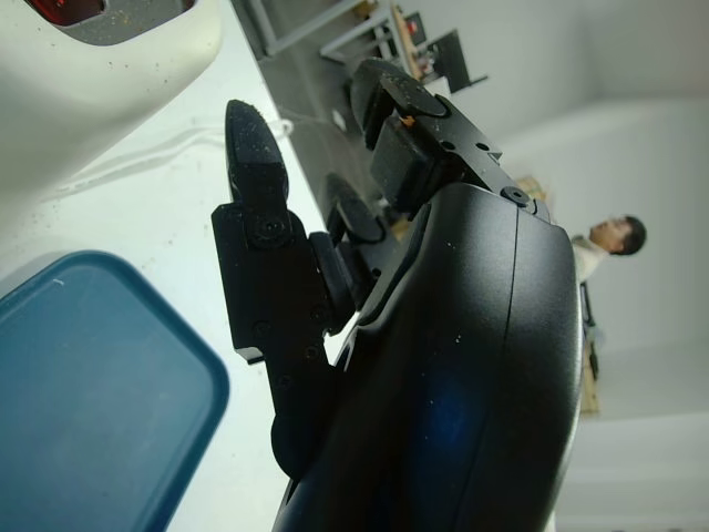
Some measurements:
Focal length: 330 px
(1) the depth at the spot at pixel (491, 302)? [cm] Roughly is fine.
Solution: 6 cm
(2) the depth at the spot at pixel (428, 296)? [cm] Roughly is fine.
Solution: 6 cm
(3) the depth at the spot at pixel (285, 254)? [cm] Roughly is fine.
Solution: 8 cm
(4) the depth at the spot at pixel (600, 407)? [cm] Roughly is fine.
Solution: 327 cm
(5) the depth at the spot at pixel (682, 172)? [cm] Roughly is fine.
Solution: 283 cm
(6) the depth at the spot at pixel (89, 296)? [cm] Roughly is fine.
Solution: 21 cm
